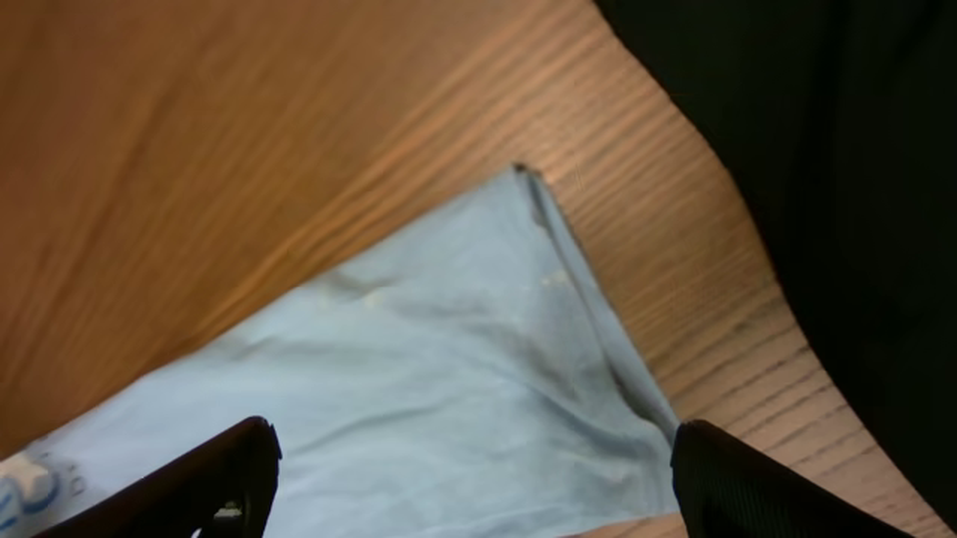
**Question:** Would the black garment at (809,81) sit on the left once the photo is rotated through 180 degrees?
**Answer:** yes

**Question:** Relative to the black garment at (809,81), is steering to the right a move away from or toward it?
**Answer:** toward

